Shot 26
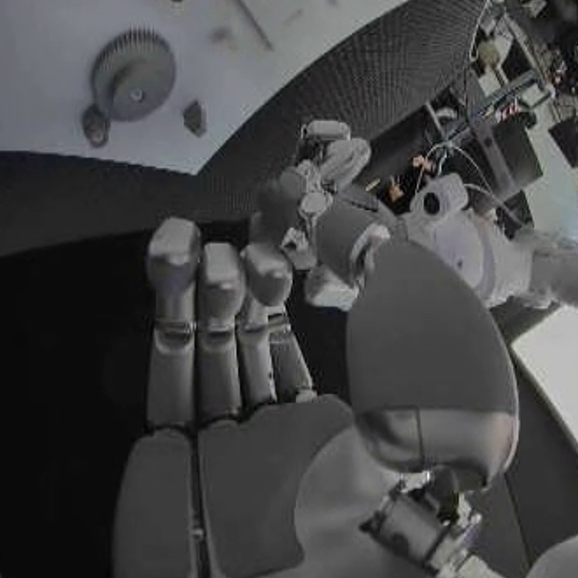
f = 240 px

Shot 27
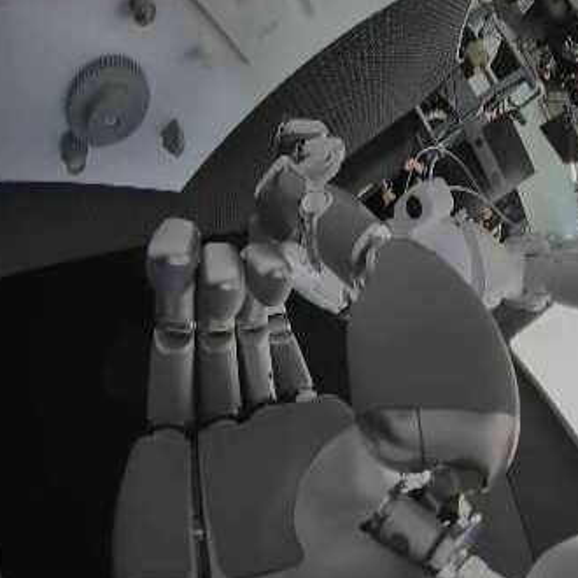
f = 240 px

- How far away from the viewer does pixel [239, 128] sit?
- Its depth is about 257mm.
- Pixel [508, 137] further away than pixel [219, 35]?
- yes
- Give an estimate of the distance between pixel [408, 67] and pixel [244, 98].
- ~307mm
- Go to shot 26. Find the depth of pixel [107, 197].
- I'd estimate 222mm.
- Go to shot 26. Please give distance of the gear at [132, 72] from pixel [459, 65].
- Close to 592mm.
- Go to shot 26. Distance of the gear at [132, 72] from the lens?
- Maybe 107mm.
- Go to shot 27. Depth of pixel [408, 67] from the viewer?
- Approximately 301mm.
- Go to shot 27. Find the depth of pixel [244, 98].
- Close to 213mm.
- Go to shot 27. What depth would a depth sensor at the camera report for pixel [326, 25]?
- 166mm.
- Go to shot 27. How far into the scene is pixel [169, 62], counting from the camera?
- Close to 129mm.
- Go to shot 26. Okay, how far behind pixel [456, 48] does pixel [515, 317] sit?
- 1491mm, approximately.
